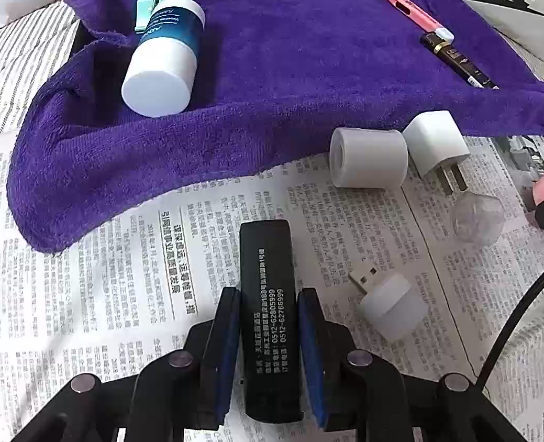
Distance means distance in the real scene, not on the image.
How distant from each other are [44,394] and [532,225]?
0.941 feet

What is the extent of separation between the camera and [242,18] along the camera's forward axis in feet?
0.66

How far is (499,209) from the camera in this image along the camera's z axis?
158mm

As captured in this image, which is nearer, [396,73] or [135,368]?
[135,368]

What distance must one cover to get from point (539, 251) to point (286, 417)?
18.1 cm

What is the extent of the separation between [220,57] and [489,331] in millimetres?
219

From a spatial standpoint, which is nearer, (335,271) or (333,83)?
(335,271)

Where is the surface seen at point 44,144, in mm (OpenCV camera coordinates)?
(-94, -31, 106)

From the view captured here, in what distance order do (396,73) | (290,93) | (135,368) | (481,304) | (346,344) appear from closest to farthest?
1. (346,344)
2. (135,368)
3. (481,304)
4. (290,93)
5. (396,73)

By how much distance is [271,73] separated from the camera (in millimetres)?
178

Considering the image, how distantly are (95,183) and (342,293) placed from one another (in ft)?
0.38

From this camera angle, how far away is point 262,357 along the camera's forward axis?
4.24 inches

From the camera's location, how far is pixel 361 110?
13.8 cm

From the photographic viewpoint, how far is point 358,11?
8.81 inches

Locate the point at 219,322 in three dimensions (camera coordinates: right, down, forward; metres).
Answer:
(-0.016, 0.031, 0.095)

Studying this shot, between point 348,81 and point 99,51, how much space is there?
14.7 centimetres

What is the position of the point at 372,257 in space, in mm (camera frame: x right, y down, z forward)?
(46, 17, 143)

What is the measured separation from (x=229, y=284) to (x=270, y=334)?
0.03m

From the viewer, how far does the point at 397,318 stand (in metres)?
0.12

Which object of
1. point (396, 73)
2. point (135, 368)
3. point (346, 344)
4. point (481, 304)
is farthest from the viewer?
point (396, 73)

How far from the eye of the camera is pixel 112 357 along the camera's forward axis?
11.2 cm

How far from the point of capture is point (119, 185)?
128mm
